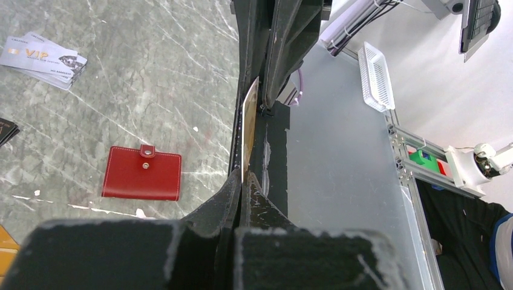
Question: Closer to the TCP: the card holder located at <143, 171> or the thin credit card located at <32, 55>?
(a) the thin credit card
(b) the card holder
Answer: (b) the card holder

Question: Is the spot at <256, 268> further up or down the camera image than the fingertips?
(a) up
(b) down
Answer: (b) down

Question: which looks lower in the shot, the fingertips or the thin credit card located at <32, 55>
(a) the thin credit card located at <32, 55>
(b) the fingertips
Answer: (b) the fingertips

